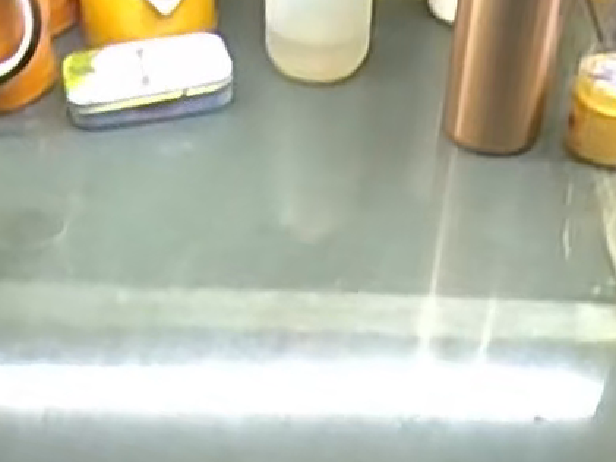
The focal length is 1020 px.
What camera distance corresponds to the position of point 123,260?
0.590 meters

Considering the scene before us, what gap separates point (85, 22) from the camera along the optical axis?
753mm

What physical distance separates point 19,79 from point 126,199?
0.117 metres

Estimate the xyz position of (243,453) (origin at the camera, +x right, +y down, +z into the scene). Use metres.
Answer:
(-0.031, 0.105, 0.487)

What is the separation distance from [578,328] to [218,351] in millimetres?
194

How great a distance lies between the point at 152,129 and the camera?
68.7cm

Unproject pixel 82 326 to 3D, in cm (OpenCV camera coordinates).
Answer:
(-12.1, 5.1, 54.5)

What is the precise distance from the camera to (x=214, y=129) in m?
0.683

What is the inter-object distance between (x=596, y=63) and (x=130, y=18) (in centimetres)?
31.8

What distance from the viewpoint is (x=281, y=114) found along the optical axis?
69.1 cm

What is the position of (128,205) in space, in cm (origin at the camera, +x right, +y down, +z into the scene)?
(-11.2, -1.6, 63.3)

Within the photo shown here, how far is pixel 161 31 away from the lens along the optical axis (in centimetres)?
69.9

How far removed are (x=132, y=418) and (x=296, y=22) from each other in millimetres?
297

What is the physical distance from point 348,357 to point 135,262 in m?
0.142

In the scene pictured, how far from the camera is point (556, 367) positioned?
0.538 metres

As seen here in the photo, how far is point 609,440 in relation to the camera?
50.5 centimetres

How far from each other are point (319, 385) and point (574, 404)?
128mm

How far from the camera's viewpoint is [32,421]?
49.7 cm
